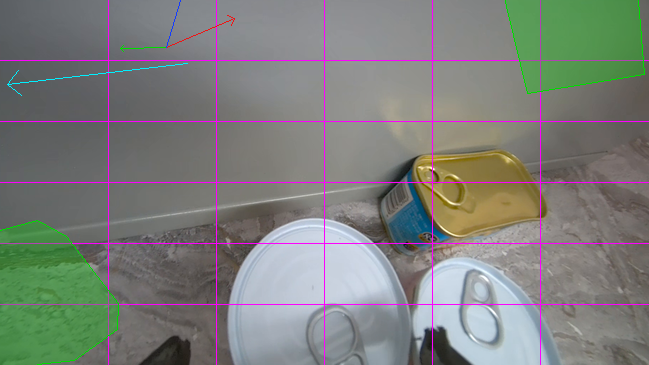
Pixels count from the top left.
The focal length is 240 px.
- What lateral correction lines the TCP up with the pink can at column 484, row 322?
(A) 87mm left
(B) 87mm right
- B
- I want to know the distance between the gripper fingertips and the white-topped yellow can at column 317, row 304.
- 17mm.
